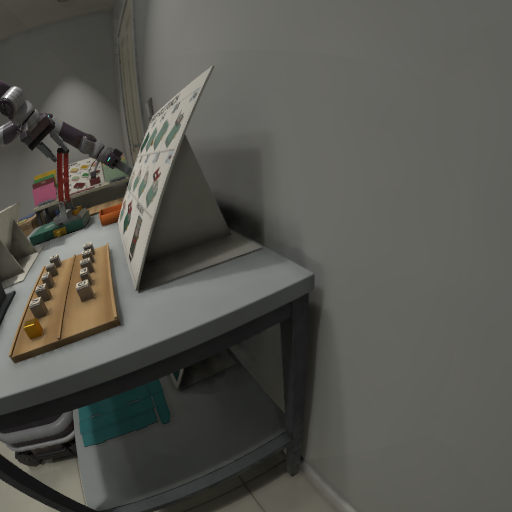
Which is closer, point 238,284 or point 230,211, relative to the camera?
point 238,284

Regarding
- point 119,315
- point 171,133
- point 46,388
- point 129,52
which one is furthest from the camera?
point 129,52

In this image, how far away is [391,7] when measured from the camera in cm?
12.5

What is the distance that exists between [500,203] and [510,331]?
0.338 feet

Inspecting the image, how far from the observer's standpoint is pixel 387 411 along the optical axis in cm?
28.6

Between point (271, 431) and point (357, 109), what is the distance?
64.0 centimetres

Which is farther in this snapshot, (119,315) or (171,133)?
(171,133)

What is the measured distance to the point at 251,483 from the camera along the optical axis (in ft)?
2.126

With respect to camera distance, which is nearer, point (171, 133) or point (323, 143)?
point (323, 143)

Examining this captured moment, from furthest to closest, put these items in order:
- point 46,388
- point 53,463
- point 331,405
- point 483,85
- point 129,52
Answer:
point 129,52, point 53,463, point 331,405, point 46,388, point 483,85

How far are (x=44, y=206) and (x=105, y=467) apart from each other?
199.7 centimetres

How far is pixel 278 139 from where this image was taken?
0.319 meters

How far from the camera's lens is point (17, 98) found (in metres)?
0.369

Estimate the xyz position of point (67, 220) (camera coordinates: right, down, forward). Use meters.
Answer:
(-0.558, -0.105, 0.633)

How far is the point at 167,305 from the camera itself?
284 mm

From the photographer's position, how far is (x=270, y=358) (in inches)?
23.13

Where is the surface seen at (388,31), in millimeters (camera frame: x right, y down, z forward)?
(110, -186, 141)

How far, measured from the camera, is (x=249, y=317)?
0.282 meters

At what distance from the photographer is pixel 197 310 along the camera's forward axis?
271 mm

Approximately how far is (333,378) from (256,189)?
12.99 inches

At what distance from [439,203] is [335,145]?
12.2cm

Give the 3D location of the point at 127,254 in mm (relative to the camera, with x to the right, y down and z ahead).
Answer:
(-215, -2, 402)

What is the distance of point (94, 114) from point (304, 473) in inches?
114.03
